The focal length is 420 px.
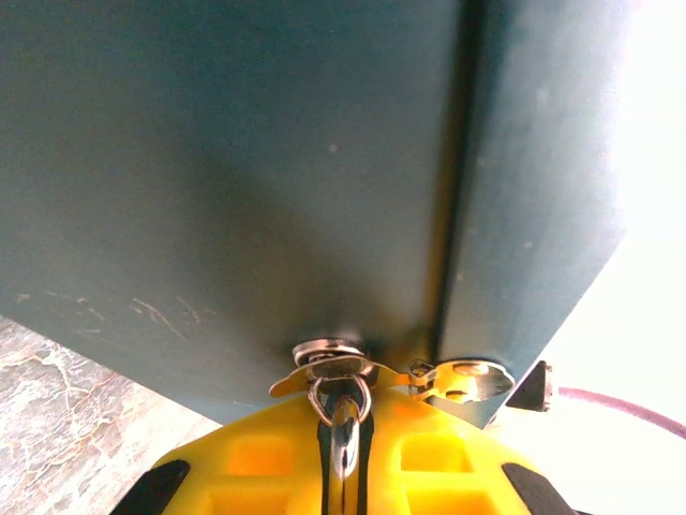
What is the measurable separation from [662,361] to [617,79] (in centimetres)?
62.0

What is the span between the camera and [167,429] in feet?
0.549

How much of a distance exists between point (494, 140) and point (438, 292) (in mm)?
28

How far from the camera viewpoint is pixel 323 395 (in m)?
0.075

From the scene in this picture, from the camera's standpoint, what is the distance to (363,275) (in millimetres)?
64

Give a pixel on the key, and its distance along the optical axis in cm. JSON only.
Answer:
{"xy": [467, 380], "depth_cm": 8.5}

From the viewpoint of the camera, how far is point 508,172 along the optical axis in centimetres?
4.6

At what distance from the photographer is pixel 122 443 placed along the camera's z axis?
14.4cm

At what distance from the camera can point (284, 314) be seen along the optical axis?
75 millimetres

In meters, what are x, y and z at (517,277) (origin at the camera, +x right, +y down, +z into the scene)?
(0.026, 0.003, 0.061)

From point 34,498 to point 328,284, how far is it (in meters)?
0.115

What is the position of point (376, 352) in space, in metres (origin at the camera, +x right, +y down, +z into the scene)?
(0.007, 0.018, 0.081)

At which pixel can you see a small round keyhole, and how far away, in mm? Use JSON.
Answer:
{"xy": [330, 353], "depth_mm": 78}

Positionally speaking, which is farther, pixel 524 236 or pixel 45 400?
pixel 45 400

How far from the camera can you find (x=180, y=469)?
6.1cm

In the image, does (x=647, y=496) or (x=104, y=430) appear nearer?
(x=104, y=430)

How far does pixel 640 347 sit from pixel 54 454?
0.614 m

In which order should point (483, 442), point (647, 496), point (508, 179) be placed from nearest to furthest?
point (508, 179)
point (483, 442)
point (647, 496)

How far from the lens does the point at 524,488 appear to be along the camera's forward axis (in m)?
0.056
